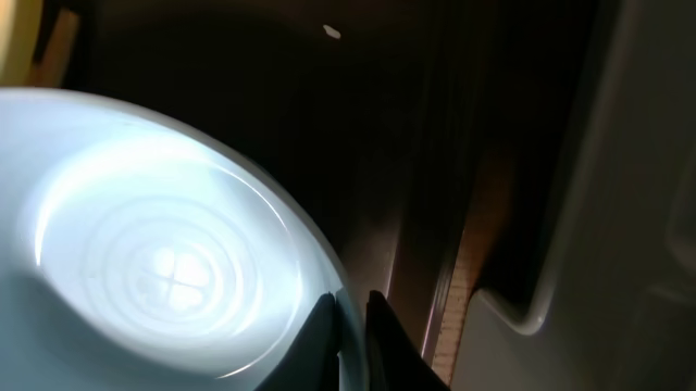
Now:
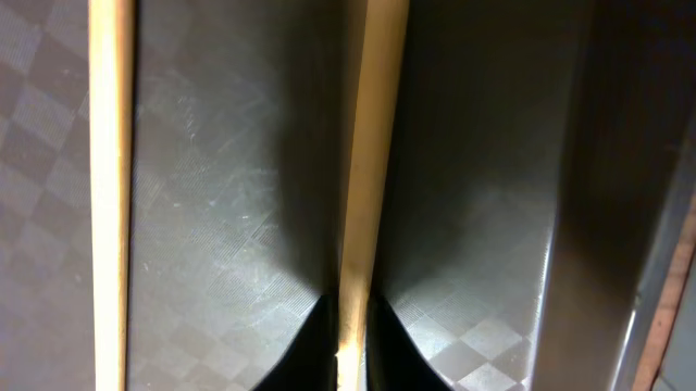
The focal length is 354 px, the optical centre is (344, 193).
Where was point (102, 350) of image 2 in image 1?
out of view
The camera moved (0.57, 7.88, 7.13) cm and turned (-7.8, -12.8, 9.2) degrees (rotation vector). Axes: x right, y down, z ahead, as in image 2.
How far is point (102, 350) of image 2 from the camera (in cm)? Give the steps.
Same point in image 1: out of view, so can't triangulate
Depth ≈ 10.8 cm
